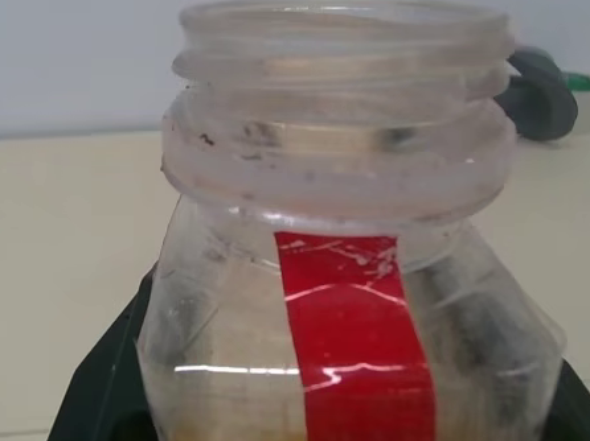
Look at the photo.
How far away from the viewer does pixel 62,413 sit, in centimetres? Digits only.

6.1

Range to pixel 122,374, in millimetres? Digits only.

65

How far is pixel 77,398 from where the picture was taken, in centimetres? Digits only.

6.3

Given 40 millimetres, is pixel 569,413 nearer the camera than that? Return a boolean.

False

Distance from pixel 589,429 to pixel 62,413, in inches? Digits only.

2.5

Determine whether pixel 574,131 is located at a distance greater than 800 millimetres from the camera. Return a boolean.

False

